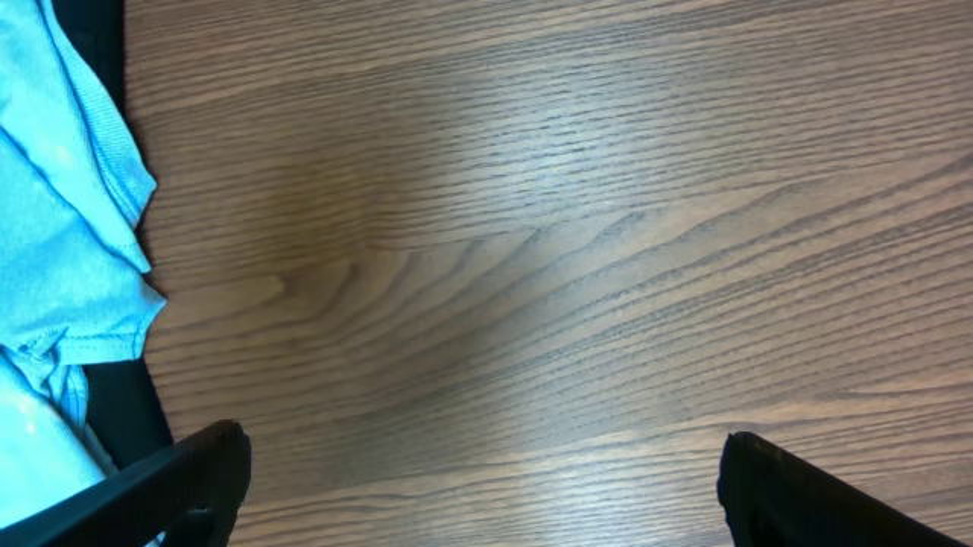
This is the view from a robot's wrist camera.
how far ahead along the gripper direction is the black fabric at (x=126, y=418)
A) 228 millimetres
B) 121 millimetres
B)
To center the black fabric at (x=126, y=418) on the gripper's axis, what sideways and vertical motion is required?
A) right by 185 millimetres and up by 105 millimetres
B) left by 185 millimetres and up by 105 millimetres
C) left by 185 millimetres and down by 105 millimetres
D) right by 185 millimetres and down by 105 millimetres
C)
